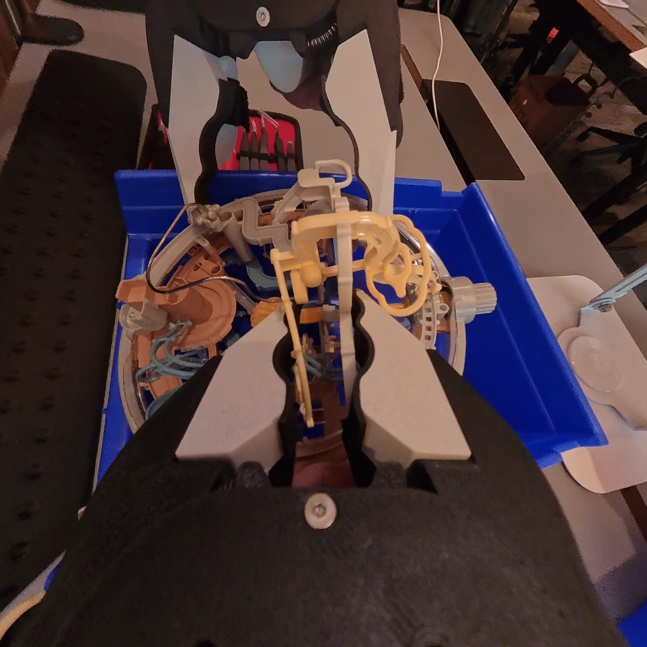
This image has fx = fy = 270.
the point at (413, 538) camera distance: 46 millimeters
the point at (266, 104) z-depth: 394 millimeters
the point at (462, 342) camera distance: 159 millimeters
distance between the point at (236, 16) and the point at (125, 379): 188 millimeters
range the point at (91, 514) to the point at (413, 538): 60 millimeters
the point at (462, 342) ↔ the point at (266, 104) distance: 436 millimeters
